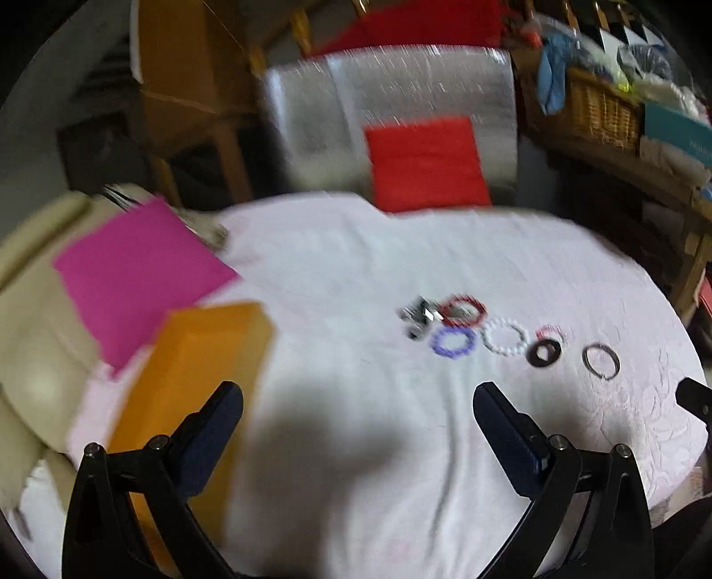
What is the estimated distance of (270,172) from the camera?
103.9cm

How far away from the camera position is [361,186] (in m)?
1.06

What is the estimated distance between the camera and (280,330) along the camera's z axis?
425 millimetres

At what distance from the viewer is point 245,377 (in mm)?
313

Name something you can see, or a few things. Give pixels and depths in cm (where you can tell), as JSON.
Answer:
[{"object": "magenta sheet", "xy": [137, 276], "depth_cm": 45.6}, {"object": "orange box", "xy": [196, 392], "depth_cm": 34.5}, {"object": "red sheet", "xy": [425, 163], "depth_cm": 81.5}, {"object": "thin metal ring", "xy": [600, 361]}, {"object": "wicker basket", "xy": [596, 107]}, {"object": "silver panel", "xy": [312, 120], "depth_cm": 89.2}]

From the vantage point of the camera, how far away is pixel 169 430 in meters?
0.30

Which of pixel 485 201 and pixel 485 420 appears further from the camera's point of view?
pixel 485 201

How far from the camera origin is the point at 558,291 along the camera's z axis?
37.2 centimetres

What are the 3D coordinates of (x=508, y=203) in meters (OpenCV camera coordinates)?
(0.656, -0.438, 0.979)

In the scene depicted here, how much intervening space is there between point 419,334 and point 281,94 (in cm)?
105.7

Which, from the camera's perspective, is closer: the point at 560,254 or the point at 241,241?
the point at 560,254

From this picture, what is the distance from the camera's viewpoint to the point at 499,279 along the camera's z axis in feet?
1.39

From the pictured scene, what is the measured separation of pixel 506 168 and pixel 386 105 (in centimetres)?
53.7

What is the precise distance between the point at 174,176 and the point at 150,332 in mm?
793

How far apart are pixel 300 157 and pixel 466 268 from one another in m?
0.88

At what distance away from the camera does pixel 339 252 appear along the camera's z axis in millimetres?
608

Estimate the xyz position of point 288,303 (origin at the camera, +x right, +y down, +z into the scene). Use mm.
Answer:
(-120, -3, 479)
